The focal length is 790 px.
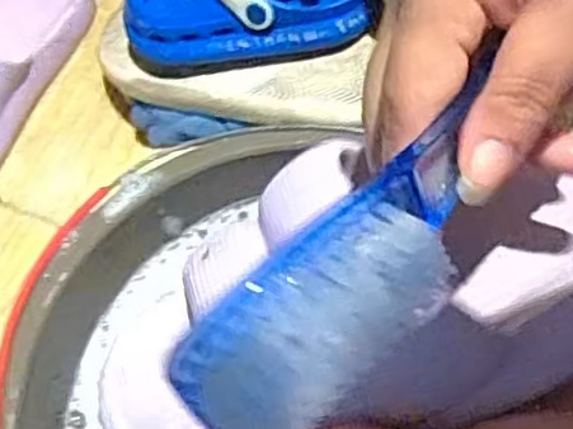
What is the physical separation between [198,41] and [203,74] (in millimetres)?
25

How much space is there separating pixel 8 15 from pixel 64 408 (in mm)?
353

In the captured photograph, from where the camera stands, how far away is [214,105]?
514 millimetres

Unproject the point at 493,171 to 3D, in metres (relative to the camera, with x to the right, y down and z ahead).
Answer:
(0.061, -0.013, 0.233)

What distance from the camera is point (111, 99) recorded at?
61.3 cm

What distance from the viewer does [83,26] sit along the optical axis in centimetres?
62.8

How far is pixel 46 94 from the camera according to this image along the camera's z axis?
61.2 centimetres

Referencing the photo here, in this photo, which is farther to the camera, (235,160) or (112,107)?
(112,107)

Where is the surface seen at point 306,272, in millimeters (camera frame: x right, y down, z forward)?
(5, 14, 200)

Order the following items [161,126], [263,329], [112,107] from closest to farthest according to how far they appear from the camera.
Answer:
1. [263,329]
2. [161,126]
3. [112,107]

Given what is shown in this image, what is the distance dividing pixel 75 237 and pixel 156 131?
8.03 inches

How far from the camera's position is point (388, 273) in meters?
0.202

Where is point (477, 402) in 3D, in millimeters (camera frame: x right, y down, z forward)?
(66, 65, 279)

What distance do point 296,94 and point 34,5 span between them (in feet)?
0.868

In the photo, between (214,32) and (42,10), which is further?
(42,10)

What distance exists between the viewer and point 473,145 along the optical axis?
9.19 inches

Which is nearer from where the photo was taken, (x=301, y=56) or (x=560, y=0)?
(x=560, y=0)

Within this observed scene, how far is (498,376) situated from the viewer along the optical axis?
0.915ft

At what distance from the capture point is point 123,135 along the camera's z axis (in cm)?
60.3

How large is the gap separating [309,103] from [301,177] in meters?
0.175

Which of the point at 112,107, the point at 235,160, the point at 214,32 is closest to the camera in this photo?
the point at 235,160

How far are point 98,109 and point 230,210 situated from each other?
239mm

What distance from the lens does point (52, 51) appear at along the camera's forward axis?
0.608m
